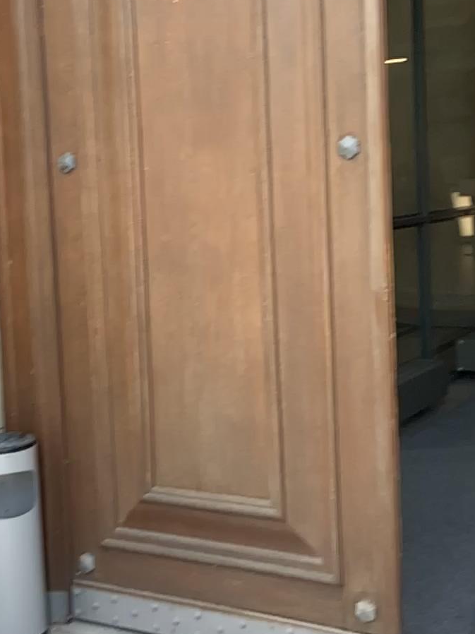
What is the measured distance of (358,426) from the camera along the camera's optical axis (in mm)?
3082

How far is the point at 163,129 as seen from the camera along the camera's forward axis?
10.8 ft

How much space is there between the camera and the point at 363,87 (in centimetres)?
298

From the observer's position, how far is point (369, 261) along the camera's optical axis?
9.93ft

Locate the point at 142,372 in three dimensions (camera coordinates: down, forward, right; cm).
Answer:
(17, 344, -29)

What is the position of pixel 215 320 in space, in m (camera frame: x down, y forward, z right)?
(0.01, 3.29, -0.06)

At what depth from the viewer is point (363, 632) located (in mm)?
3184

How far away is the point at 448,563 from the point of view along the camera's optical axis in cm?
419

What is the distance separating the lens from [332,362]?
3.11 metres

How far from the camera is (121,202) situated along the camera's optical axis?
11.1 feet

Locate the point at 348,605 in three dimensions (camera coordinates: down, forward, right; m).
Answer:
(0.80, 3.19, 0.31)

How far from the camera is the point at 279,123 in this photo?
3092mm
